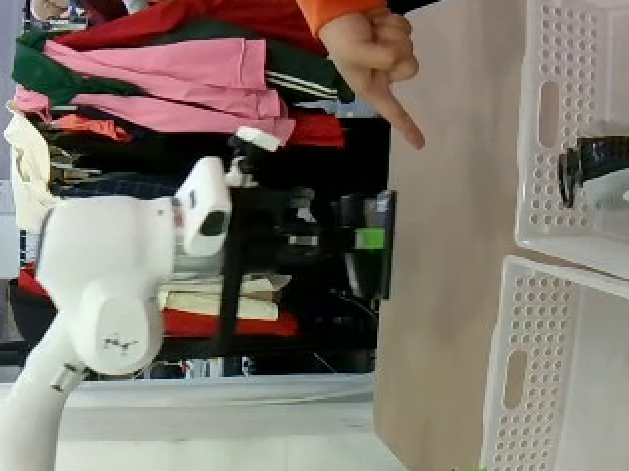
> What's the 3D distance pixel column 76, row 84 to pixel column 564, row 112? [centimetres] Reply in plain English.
Just about 151.9 centimetres.
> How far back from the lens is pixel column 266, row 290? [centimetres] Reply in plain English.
Looks like 207.3 centimetres.
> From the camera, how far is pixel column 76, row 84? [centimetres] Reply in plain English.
About 180.3 centimetres.
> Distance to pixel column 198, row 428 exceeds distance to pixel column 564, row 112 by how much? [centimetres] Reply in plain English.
That's about 135.8 centimetres.
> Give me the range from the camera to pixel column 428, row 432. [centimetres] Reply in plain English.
It's about 86.6 centimetres away.
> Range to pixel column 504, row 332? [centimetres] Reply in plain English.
It's 58.0 centimetres away.
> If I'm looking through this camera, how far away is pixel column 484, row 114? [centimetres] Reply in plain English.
The depth is 74.7 centimetres.
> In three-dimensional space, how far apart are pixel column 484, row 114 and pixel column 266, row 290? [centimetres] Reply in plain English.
Approximately 139.2 centimetres.
